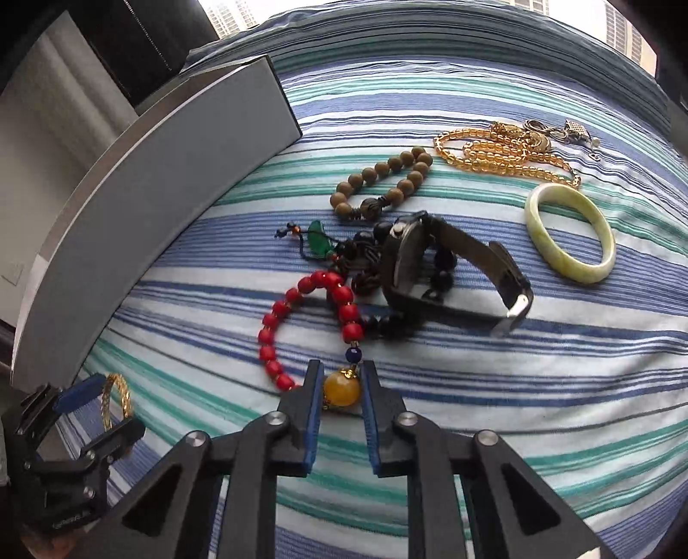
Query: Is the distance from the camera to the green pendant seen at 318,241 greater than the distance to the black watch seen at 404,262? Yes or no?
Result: yes
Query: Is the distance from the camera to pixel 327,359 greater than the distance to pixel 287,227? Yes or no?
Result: no
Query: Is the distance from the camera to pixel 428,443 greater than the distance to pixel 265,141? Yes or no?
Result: no
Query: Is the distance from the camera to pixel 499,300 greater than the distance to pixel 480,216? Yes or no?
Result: no
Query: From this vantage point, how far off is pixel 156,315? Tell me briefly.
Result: Roughly 17.7 centimeters from the viewpoint.
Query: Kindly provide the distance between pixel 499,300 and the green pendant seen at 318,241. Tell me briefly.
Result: Close to 11.0 centimeters.
